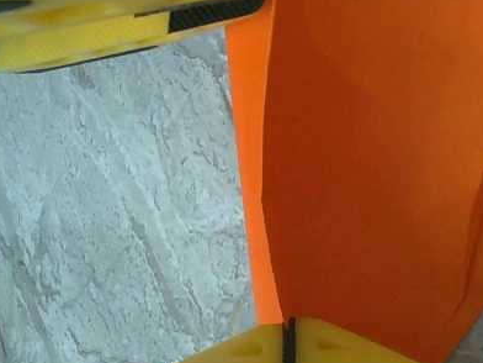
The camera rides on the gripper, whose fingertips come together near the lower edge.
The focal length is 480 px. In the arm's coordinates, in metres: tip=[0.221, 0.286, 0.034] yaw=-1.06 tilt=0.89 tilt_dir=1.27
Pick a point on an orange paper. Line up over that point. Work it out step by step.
Orange paper: at (470, 22)
Spot straight below the gripper: (347, 331)
Offset right in the image ≈ 0.035 m
Offset up in the image ≈ 0.059 m
Image right, in the arm's axes = (cos(yaw), sin(yaw)) = (cos(-1.06), sin(-1.06)) = (0.489, -0.872)
Image up, in the arm's axes = (-sin(yaw), cos(yaw)) = (0.872, 0.489)
Move = offset right × image right + offset up × image up = 0.035 × (0.489, -0.872) + 0.059 × (0.872, 0.489) = (0.069, -0.002) m
New position = tip + move = (0.221, 0.286) + (0.069, -0.002) = (0.290, 0.284) m
Distance to move = √(0.069² + (-0.002)²) = 0.069 m
Lined up before moving (within 0.02 m)? 0.069 ≥ 0.02, so no
